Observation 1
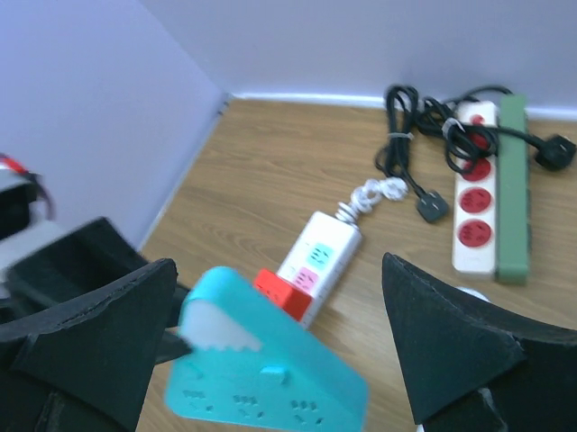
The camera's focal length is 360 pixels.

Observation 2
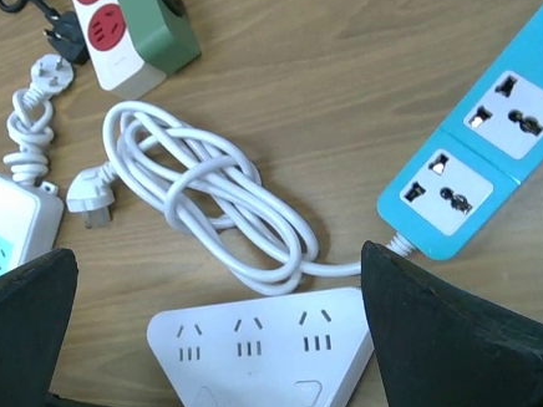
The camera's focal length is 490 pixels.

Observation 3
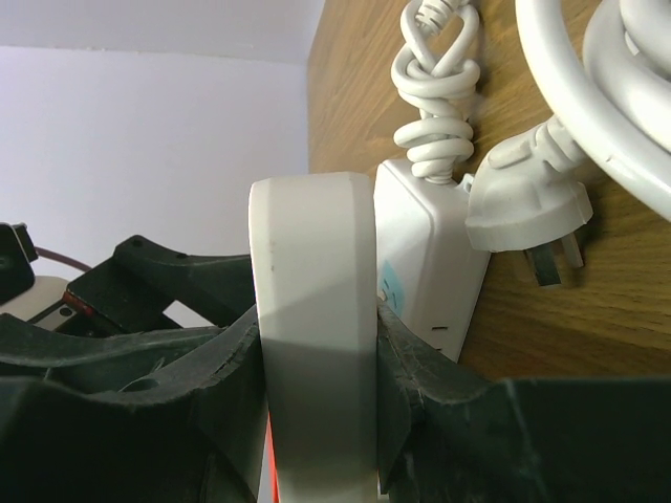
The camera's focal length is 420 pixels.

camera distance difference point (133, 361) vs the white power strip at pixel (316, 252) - 7.2 cm
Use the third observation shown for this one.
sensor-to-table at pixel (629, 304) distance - 11.0 cm
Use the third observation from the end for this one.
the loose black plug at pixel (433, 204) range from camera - 47.3 cm
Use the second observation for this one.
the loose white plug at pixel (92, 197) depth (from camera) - 35.5 cm
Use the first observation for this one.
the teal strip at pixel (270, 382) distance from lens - 21.1 cm
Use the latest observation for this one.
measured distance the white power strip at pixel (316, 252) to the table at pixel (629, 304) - 8.6 cm
